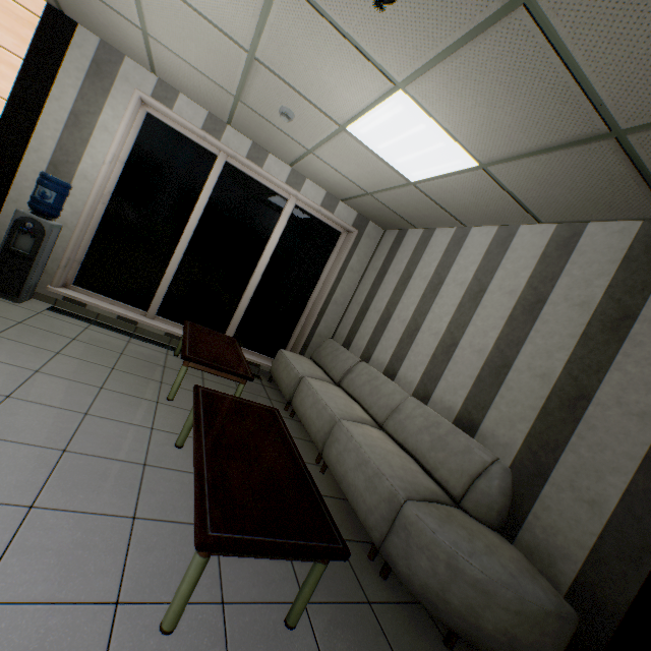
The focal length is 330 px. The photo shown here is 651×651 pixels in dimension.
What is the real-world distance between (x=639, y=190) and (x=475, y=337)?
1687 millimetres

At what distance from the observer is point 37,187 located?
12.3 feet

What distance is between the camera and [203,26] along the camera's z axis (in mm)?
2783

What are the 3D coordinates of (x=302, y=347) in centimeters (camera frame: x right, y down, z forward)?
(-42, 40, 592)

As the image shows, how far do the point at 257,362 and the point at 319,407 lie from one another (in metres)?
2.04

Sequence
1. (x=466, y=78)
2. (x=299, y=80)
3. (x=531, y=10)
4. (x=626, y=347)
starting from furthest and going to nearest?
(x=299, y=80)
(x=626, y=347)
(x=466, y=78)
(x=531, y=10)

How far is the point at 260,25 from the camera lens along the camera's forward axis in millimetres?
2475

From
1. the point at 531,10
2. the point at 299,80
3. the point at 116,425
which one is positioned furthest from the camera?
the point at 299,80

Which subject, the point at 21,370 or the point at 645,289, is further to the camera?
the point at 21,370

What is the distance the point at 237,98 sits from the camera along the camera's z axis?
12.3 feet

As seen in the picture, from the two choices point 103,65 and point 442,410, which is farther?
point 103,65

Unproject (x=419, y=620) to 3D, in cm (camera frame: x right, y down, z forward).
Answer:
(63, 198, 218)

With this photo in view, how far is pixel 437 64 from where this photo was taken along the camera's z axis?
2.05 meters

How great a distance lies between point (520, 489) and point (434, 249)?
121 inches

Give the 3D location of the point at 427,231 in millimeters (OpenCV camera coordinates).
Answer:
(1518, -1397, 4832)

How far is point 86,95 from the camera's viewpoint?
4.01 metres

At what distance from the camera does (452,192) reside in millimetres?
3494

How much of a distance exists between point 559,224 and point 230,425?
3.47 metres

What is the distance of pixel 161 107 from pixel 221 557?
510cm

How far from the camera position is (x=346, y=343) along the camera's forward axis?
18.2ft

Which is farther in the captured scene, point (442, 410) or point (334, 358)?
point (334, 358)

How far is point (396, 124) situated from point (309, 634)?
143 inches

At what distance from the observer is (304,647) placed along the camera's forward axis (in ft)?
5.48
